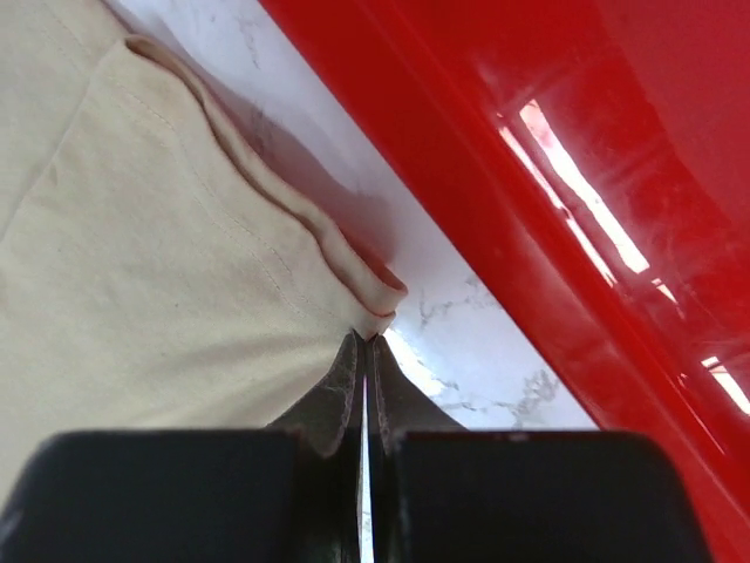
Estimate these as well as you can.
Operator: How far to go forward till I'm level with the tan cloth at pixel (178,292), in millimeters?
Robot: 31 millimeters
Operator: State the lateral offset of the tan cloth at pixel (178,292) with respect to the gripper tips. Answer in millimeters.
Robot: 73 millimeters to the left
